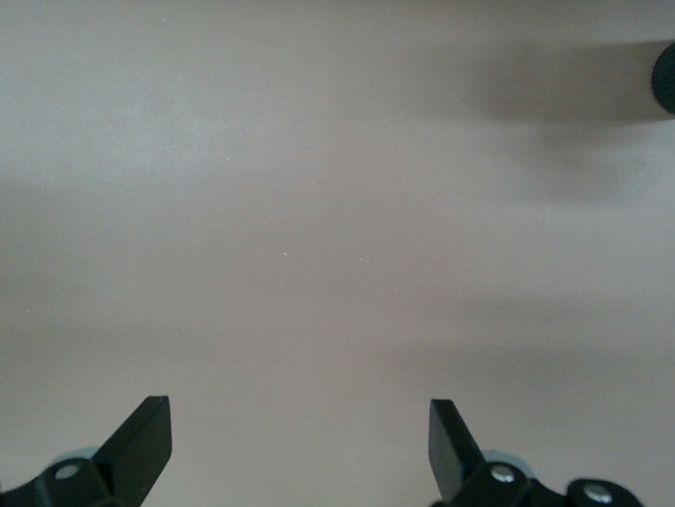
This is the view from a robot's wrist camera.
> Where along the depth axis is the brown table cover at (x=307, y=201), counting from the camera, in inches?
22.7 inches.
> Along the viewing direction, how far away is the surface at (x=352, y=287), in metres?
0.592 metres.
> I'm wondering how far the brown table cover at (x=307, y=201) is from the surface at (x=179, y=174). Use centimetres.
17.2 centimetres.
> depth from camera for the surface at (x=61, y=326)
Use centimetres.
60.8 centimetres.
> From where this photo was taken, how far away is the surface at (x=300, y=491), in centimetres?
63.5 centimetres.
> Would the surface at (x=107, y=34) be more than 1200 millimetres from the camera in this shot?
Nope.
